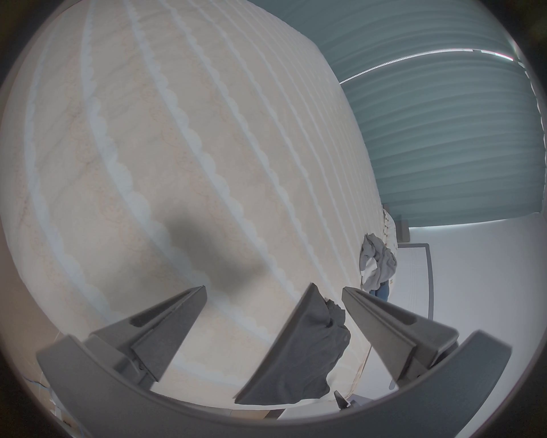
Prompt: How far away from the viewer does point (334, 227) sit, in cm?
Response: 33.5

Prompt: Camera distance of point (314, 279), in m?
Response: 0.260

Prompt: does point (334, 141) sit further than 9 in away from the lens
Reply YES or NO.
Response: YES

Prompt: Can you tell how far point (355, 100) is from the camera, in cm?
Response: 98.1

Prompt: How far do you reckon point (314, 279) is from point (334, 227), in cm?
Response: 13.8

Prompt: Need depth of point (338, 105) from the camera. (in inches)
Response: 21.4

